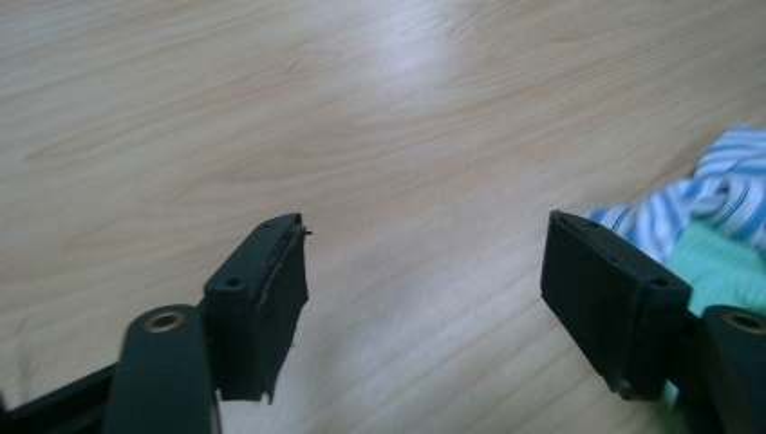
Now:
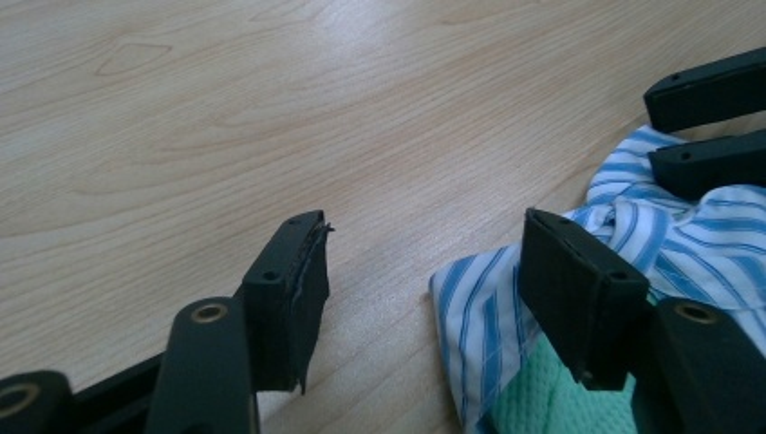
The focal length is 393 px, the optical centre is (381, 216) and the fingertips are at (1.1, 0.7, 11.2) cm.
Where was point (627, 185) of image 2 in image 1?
[736, 161]
